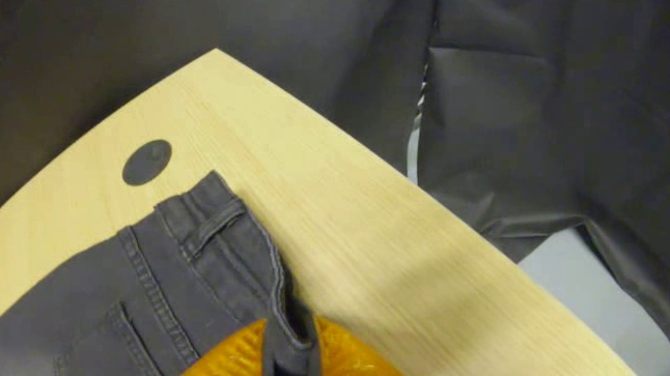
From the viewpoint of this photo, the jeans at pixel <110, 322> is 0.154 m away.
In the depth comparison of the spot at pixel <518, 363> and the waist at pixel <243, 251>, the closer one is the spot at pixel <518, 363>.
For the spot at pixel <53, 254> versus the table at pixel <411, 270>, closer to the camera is the table at pixel <411, 270>.
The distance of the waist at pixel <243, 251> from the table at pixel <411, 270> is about 0.088 m.
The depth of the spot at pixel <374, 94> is 0.578 m.
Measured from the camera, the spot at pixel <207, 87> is 0.291 m away.
